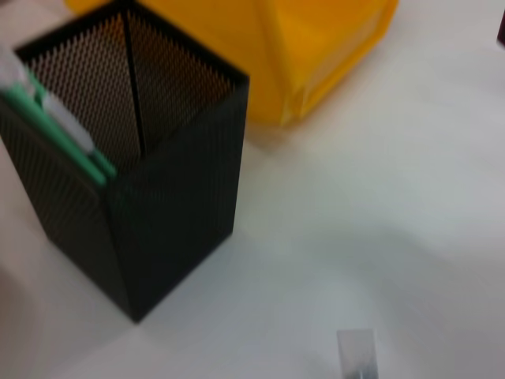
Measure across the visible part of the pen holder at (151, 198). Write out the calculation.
Real size ≈ 13.2 cm
Edges: (28, 42), (228, 235)
Apparent size = √((228 − 28)² + (235 − 42)²) = 278 px
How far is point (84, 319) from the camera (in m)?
0.23
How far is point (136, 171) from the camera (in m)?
0.15
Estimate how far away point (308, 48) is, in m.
0.36
